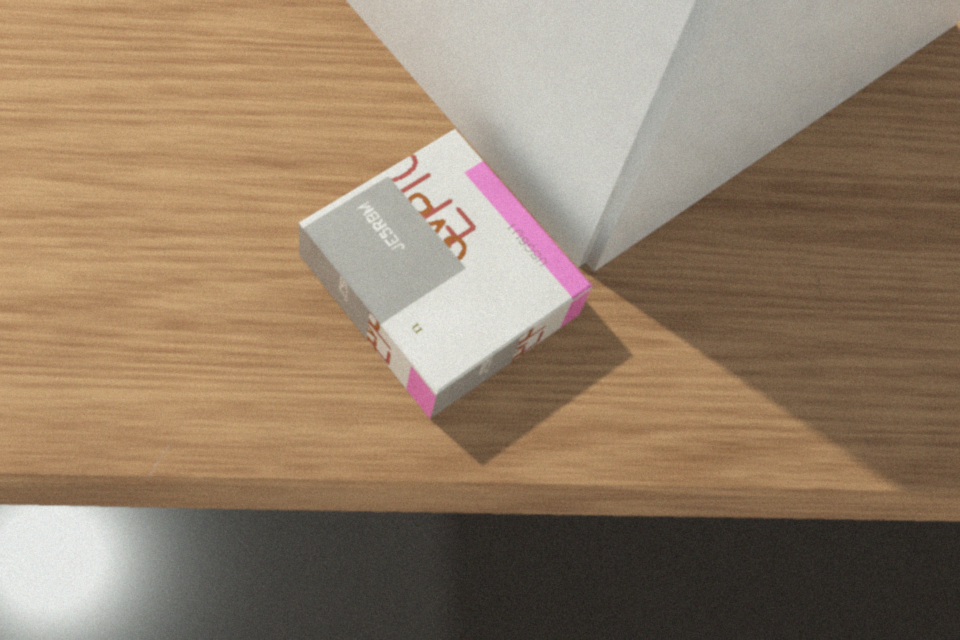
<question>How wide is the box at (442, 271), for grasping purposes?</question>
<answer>Just about 2.7 inches.</answer>
